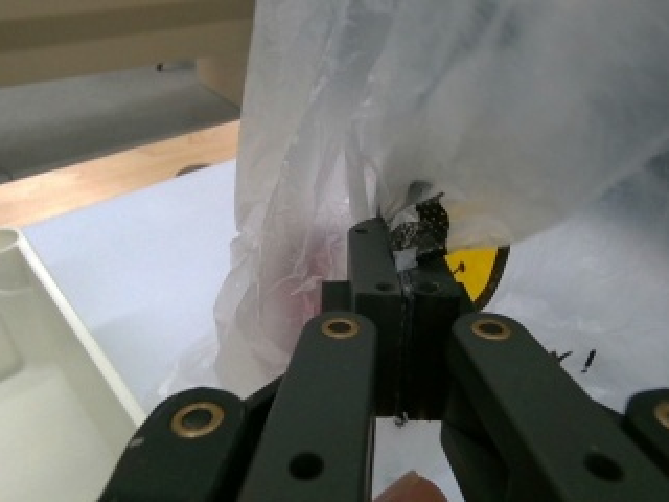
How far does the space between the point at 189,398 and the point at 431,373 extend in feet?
0.150

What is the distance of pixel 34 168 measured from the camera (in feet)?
5.032

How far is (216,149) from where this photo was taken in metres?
0.488

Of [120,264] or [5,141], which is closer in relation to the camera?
[120,264]

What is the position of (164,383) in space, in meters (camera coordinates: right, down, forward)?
(-0.094, 0.073, 0.251)

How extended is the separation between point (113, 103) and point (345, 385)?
2.203 m

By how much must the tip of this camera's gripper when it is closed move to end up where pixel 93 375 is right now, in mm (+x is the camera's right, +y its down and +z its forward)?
(-107, 42, 66)

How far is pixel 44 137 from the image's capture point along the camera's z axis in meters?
1.690

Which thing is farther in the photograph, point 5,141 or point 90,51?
point 5,141

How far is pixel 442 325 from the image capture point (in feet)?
0.276

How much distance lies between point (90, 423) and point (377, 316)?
0.208 metres

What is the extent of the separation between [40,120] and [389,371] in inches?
83.53

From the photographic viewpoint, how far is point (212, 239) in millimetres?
347

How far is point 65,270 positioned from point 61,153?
157.2cm

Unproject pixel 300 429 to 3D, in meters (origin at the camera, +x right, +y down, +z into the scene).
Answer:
(-0.004, 0.021, 0.054)

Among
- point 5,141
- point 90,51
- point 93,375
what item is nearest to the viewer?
point 93,375

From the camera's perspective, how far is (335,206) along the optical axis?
13.2 centimetres

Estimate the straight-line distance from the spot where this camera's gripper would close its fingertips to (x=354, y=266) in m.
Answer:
0.023

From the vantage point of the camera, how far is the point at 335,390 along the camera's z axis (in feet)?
0.197

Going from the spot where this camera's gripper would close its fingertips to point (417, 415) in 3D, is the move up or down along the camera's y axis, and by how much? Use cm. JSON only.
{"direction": "down", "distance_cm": 2.5}

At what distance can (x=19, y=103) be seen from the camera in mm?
1856

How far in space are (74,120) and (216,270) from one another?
1.833 m

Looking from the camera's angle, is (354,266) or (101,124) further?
(101,124)

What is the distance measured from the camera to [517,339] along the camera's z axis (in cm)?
7.2

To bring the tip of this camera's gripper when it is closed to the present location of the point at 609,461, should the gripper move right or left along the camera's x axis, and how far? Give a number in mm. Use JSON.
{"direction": "right", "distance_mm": 19}

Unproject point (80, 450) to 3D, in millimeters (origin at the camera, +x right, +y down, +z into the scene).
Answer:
(-122, 96, 218)

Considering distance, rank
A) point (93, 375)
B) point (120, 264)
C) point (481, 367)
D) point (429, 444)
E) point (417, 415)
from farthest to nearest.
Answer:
point (120, 264), point (429, 444), point (93, 375), point (417, 415), point (481, 367)
